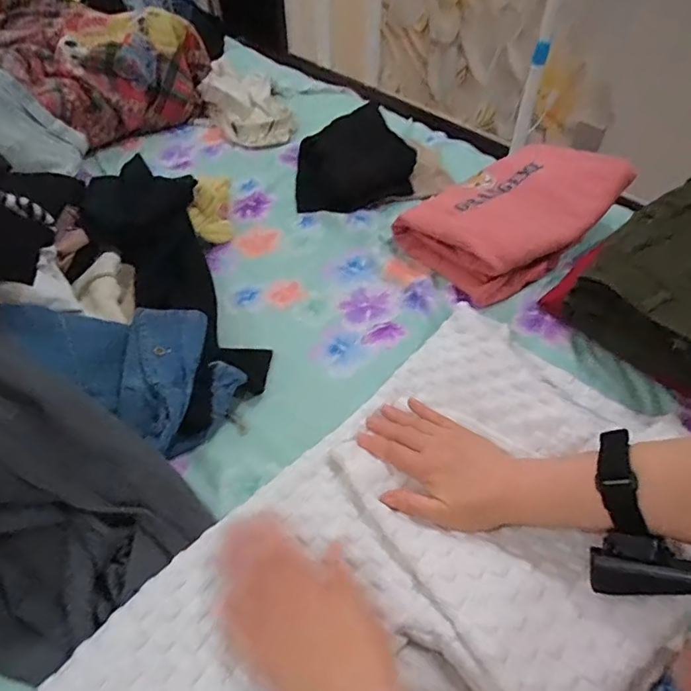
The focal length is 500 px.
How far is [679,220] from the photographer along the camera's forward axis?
0.63 m

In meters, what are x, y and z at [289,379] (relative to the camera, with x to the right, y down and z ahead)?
(-0.066, 0.041, 0.597)

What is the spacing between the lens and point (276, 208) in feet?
2.83

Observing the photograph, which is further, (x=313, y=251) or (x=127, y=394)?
(x=313, y=251)

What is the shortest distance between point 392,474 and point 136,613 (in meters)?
0.24

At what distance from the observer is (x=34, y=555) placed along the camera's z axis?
416 mm

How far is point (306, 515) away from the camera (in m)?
0.46

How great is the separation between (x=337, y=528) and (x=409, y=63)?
2.01m

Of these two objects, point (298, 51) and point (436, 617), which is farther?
point (298, 51)

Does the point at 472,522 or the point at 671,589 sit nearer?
the point at 671,589

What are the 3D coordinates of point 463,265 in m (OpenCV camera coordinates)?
(0.162, -0.110, 0.690)

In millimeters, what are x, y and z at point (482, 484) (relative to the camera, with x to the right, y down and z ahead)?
(121, 123, 443)

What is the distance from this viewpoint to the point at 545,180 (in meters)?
0.74

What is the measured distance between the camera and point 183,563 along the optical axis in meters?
0.42

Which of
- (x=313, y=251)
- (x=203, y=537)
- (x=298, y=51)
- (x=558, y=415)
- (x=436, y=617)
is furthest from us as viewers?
(x=298, y=51)

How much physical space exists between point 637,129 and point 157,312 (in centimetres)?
141.8

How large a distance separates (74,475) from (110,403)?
0.09m

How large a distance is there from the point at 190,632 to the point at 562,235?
0.63m

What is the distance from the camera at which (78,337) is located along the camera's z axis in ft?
1.68

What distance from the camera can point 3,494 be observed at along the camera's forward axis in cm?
40.5

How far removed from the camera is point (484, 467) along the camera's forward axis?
452 millimetres

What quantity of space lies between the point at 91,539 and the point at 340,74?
237.1 cm

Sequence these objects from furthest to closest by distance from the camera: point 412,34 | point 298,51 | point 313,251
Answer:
point 298,51 > point 412,34 > point 313,251
